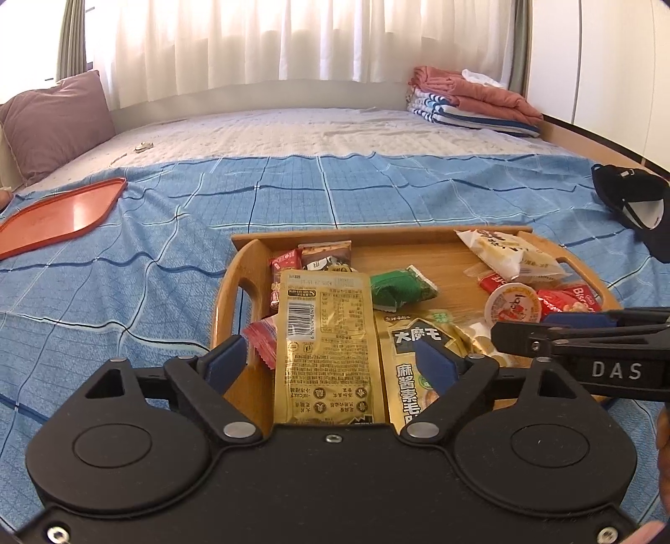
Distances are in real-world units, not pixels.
pixel (490,40) to pixel (514,479) straight line: 1.90 m
pixel (368,527) to pixel (376,58) straight line: 1.56 m
pixel (554,186) to pixel (432,92) straight line: 0.84 m
closer: pixel (368,527) or pixel (447,79): pixel (368,527)
pixel (490,40) depth (from camera): 1.21 m
pixel (432,92) depth beyond pixel (554,186): 0.60 m
